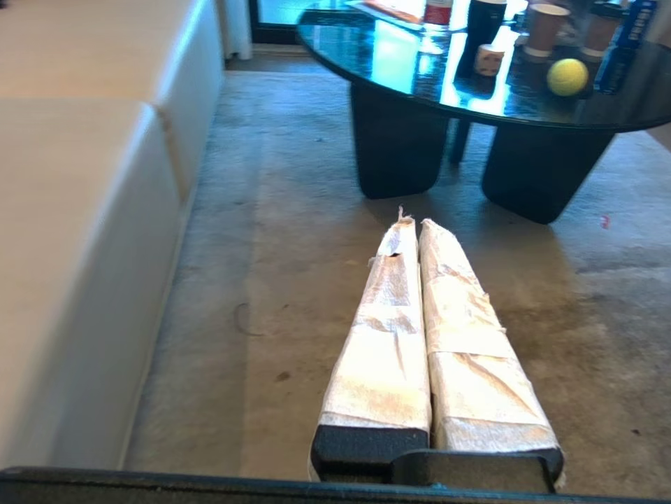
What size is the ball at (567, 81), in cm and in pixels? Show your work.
Physical size ≈ 6.9 cm
Edges: (564, 58), (570, 96)
Apparent size = √((570 − 564)² + (96 − 58)²) = 38 px
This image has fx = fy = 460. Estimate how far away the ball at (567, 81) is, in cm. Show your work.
Distance from the camera = focal length × physical size / apparent size = 460 × 6.9 / 38 = 83.5 cm
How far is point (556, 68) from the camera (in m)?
0.851
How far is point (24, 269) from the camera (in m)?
0.439
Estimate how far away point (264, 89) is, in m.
1.815
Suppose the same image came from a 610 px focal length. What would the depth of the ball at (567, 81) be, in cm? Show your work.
Distance from the camera = focal length × physical size / apparent size = 610 × 6.9 / 38 = 110.8 cm
